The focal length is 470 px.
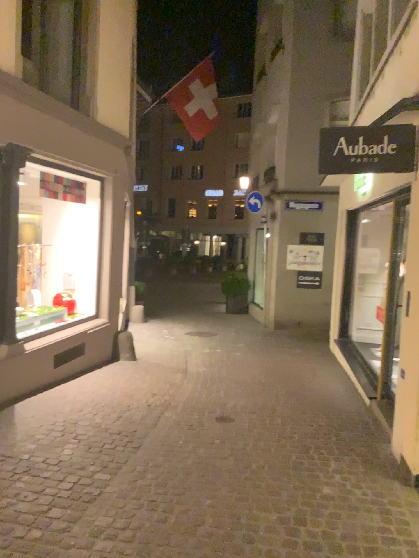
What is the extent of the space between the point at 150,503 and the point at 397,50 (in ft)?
14.4

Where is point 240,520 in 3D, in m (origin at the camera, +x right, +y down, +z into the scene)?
(0.19, 1.48, 2.78)

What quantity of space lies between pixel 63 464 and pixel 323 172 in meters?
3.00

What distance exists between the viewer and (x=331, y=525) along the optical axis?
2.76 m

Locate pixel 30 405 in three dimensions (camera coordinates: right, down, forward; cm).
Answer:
(-178, 133, 467)

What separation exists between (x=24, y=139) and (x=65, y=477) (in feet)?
10.2

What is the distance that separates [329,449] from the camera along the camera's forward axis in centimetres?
390

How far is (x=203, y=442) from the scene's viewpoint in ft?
13.1

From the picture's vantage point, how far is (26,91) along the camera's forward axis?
4.49m

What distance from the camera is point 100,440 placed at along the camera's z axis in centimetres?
392

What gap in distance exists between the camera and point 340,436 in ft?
13.7

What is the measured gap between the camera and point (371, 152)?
12.0 ft

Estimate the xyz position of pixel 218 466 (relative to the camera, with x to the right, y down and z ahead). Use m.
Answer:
(0.07, 1.46, 3.52)

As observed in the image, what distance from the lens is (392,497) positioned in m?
3.12

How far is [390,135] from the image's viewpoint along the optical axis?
366 cm
